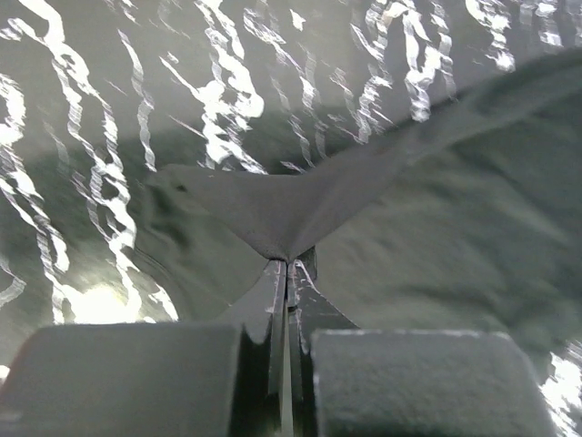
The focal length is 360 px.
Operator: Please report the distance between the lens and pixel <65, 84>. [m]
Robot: 0.285
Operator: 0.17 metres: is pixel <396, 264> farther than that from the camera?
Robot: yes
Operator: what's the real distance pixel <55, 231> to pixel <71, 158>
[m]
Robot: 0.060
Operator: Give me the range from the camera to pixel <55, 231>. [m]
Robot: 0.282
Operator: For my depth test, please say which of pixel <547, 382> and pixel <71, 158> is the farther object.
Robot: pixel <547, 382>
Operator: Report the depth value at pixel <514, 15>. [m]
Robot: 0.428
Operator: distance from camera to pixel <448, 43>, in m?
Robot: 0.398
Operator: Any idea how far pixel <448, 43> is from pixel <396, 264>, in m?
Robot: 0.258
